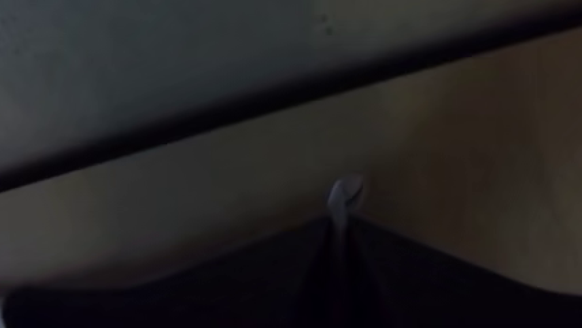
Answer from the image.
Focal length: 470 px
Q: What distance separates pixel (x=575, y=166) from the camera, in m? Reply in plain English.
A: In this image, the depth of pixel (x=575, y=166) is roughly 0.118 metres.
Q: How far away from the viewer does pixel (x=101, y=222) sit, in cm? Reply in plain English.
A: Pixel (x=101, y=222) sits 15.5 centimetres from the camera.
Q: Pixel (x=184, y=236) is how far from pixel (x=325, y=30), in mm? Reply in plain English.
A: The distance of pixel (x=325, y=30) from pixel (x=184, y=236) is about 78 millimetres.
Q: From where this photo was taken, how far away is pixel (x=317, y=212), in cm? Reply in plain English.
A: Pixel (x=317, y=212) appears at a camera distance of 13.6 centimetres.
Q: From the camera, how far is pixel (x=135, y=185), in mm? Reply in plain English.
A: Along the camera's viewing axis, pixel (x=135, y=185) is 155 millimetres out.
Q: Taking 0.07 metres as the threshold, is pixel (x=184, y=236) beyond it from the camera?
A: Yes
